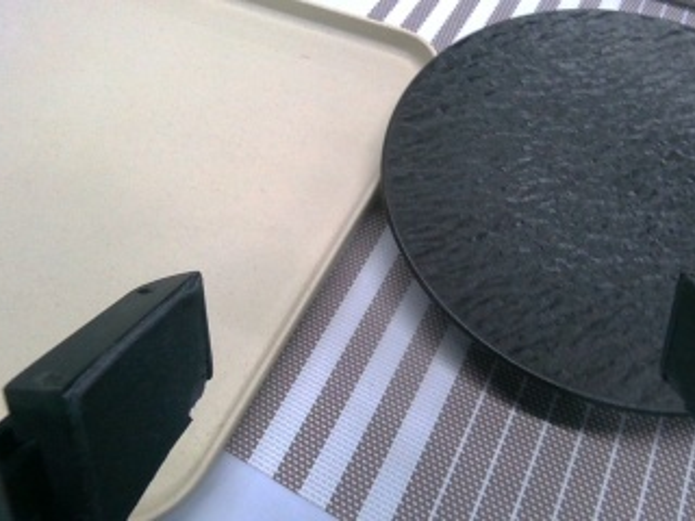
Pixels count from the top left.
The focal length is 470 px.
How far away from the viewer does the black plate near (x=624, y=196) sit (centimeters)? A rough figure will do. 20 cm
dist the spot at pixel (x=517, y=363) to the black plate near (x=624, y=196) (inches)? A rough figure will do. 4 in
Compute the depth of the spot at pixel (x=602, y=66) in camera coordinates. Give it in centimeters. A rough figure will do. 23 cm
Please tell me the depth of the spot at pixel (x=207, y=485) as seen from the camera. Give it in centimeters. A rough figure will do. 18 cm
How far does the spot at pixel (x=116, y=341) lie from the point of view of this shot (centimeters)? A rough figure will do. 7 cm
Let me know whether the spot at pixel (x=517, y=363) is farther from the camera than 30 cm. no
